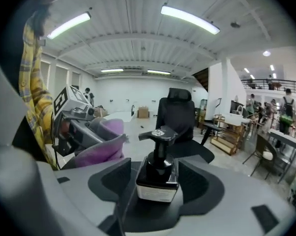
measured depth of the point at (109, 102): 4.97 meters
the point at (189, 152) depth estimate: 0.70 meters
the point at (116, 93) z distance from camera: 4.87 meters
